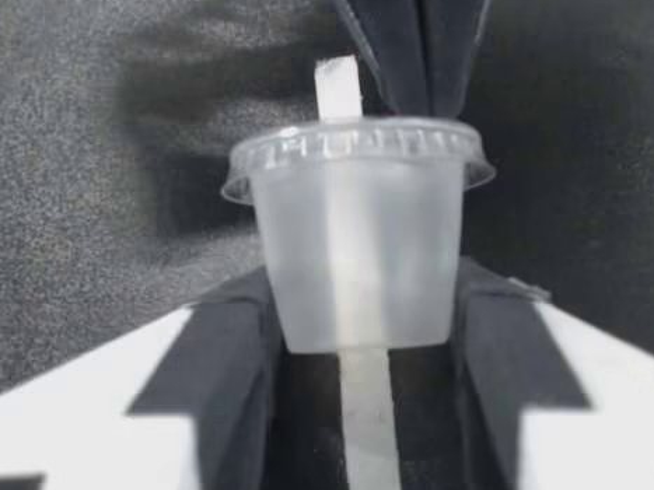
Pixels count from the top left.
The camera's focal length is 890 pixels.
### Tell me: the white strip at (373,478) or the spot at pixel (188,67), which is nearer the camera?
white strip at (373,478)

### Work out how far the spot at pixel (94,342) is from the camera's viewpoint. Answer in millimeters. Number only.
165

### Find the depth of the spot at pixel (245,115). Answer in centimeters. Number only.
18.4

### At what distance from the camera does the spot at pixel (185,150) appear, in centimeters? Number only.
18.2

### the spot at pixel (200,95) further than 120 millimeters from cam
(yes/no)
yes

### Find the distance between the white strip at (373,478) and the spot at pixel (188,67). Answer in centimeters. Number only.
9.5

